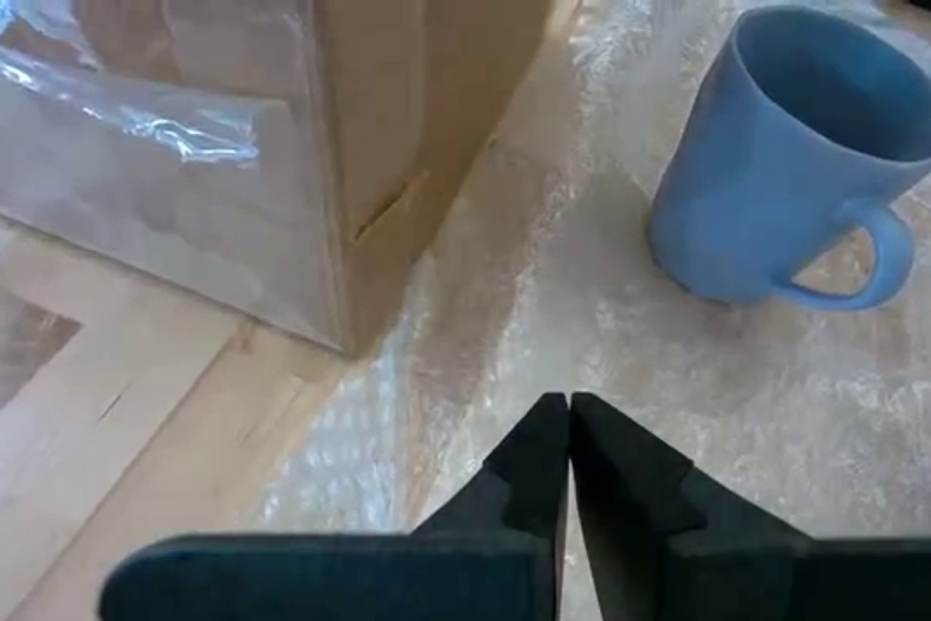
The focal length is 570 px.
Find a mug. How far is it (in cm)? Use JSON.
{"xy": [829, 173], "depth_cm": 18.6}
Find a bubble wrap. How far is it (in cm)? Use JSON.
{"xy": [801, 397], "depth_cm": 24.7}
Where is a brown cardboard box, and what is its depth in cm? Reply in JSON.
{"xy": [237, 140], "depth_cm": 14.2}
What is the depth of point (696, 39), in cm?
37.9
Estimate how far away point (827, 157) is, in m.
0.18
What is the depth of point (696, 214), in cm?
23.3
